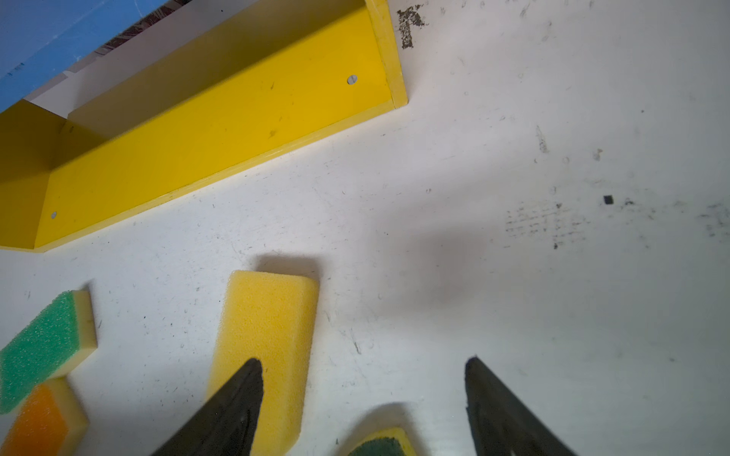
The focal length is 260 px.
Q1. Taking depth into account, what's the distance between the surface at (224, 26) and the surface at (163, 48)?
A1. roughly 128 millimetres

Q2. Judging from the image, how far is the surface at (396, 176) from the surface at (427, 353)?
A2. roughly 125 millimetres

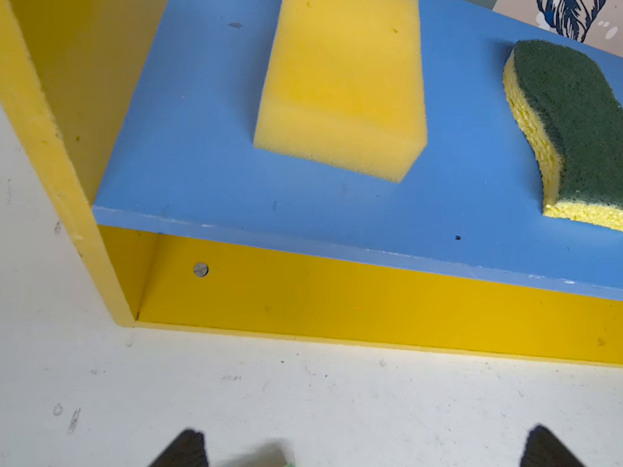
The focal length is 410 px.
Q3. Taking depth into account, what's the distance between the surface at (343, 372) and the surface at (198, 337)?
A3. roughly 101 millimetres

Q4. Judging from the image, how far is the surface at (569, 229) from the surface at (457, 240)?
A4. roughly 71 millimetres

